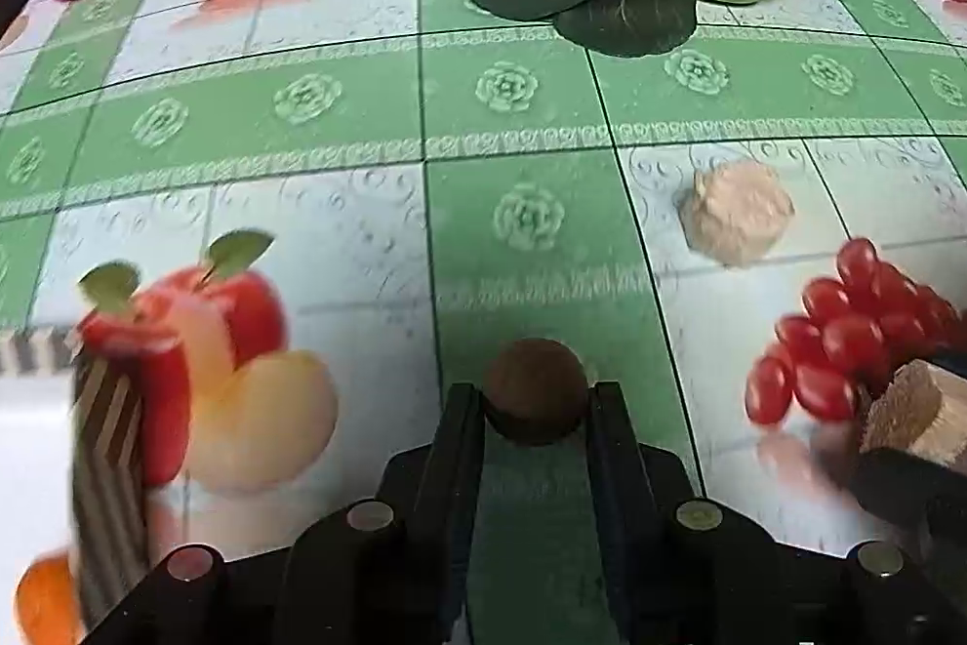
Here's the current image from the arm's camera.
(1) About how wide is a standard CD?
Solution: A standard CD is about 12 centimetres across.
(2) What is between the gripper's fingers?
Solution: A round brown object is between the gripper's fingers.
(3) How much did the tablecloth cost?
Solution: I can't tell the tablecloth's price from a photo.
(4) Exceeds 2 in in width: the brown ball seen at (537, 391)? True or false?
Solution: false
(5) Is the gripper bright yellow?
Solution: No, the gripper is black.
